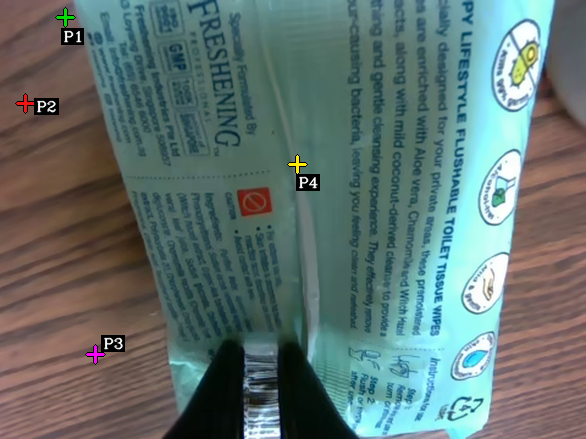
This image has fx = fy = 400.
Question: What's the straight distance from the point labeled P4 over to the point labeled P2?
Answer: roughly 60 mm

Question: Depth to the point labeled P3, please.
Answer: 105 mm.

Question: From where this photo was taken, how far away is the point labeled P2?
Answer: Depth: 82 mm.

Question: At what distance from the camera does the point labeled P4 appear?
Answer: About 81 mm from the camera.

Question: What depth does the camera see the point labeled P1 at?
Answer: Roughly 78 mm.

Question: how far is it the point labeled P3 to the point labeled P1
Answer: Straight line: 83 mm.

